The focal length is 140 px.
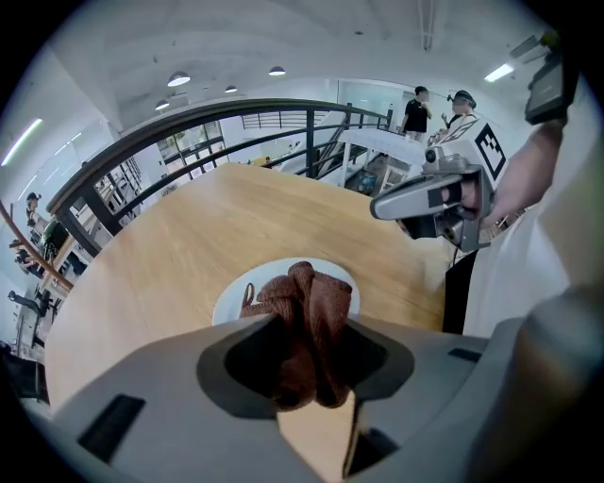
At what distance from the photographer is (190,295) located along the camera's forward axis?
0.572 feet

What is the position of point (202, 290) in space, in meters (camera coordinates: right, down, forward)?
(-0.151, 0.073, 0.182)

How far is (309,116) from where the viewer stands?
93.9cm

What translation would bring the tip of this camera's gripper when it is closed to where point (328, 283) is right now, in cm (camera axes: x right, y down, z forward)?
(1.0, -2.4, -1.5)

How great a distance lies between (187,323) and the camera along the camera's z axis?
0.148 metres

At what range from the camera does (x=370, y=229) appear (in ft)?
0.864

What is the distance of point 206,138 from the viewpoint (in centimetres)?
482.9

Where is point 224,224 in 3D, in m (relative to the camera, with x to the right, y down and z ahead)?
(-0.165, -0.037, 0.276)

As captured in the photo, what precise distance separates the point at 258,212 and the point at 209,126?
783.3 cm

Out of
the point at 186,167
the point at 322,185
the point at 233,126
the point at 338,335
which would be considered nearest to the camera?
the point at 338,335

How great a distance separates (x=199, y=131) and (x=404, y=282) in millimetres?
7983

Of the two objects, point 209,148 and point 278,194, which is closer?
point 278,194

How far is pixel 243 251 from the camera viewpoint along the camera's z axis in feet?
0.754

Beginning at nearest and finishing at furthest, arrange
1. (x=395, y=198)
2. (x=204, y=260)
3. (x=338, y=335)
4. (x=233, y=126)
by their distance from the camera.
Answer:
1. (x=338, y=335)
2. (x=395, y=198)
3. (x=204, y=260)
4. (x=233, y=126)

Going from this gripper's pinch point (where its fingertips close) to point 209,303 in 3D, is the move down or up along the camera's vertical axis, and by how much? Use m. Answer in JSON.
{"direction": "down", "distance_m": 0.032}

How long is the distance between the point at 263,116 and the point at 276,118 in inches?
27.31

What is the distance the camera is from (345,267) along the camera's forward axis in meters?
0.208

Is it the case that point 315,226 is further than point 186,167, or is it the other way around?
point 186,167

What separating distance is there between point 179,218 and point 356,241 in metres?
0.417

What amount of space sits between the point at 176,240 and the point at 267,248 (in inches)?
8.46

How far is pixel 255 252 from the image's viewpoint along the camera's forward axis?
228 millimetres

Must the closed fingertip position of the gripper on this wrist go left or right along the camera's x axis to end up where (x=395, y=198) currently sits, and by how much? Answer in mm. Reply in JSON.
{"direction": "right", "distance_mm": 90}

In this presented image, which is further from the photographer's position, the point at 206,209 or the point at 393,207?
the point at 206,209

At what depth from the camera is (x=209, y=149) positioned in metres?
5.168

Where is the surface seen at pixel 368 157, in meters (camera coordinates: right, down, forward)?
(1.215, -1.576, 2.283)

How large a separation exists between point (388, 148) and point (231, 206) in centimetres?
151.0

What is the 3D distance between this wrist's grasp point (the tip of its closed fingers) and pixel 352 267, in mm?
119
